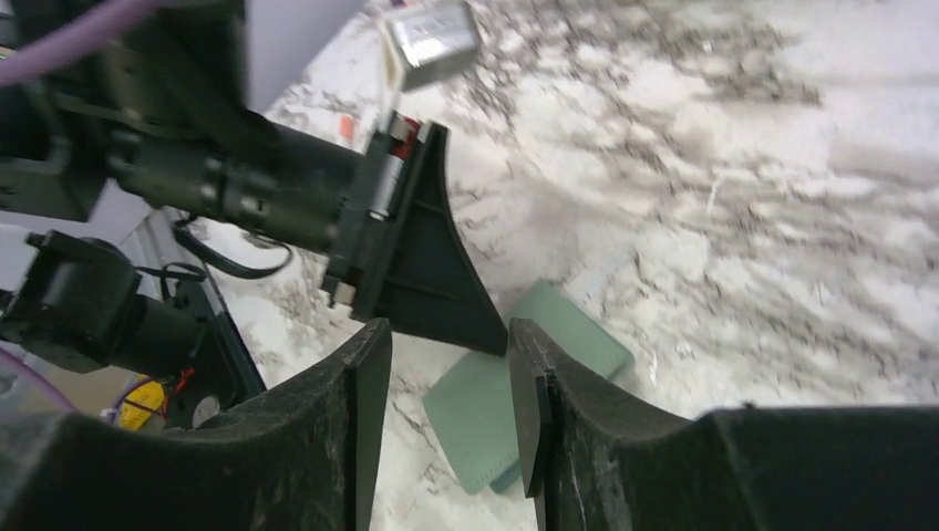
- How far must the fingertips go to be at the green wallet located at (467, 401)?
- About 5.5 inches.
